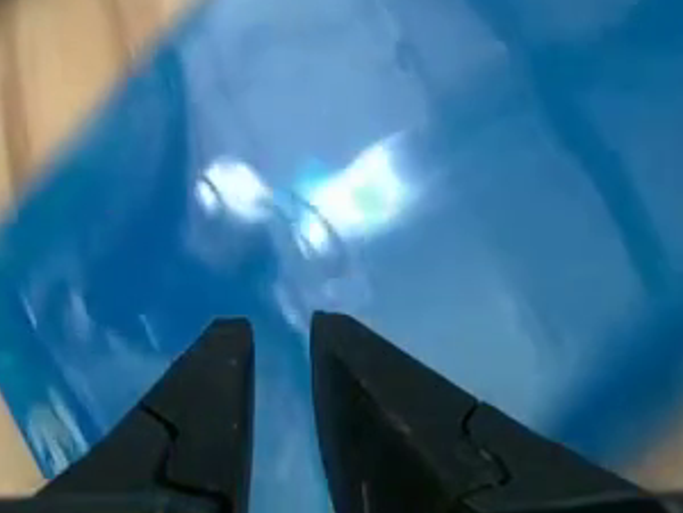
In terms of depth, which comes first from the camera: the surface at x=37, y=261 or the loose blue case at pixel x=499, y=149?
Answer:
The loose blue case at pixel x=499, y=149.
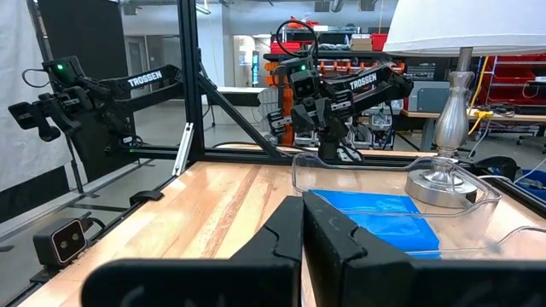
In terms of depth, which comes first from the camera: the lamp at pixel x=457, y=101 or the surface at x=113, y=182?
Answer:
The lamp at pixel x=457, y=101.
